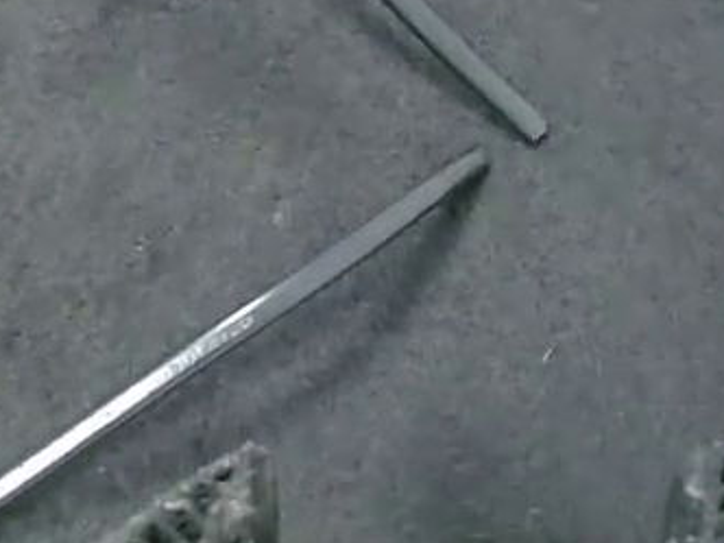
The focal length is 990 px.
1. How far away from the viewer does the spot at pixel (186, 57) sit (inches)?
The camera is 7.5 inches from the spot at pixel (186, 57).
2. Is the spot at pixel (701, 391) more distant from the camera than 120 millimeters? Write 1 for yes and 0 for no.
1
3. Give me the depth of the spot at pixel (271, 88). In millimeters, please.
It's about 191 millimeters away.
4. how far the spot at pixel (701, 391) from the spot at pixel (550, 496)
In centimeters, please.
Straight line: 3.5 centimeters.
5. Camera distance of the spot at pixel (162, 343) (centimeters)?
Close to 17.5 centimeters.
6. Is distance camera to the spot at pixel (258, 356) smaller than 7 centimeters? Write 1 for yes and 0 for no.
0
